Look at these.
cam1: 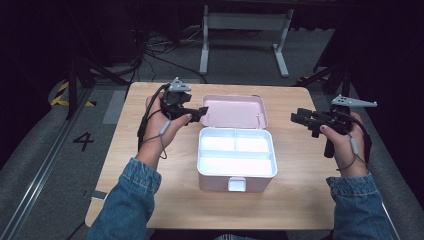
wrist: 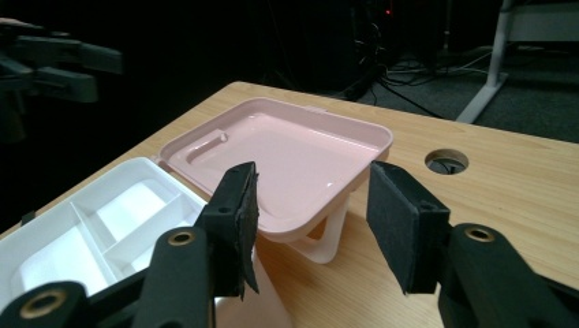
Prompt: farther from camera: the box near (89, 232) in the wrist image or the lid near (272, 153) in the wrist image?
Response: lid

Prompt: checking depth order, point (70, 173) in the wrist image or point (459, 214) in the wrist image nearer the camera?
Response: point (459, 214) in the wrist image

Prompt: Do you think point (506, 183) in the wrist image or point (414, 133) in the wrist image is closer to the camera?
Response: point (506, 183) in the wrist image

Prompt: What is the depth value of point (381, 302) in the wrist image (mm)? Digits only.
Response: 268

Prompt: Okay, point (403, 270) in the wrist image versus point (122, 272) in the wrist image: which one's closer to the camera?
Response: point (403, 270) in the wrist image

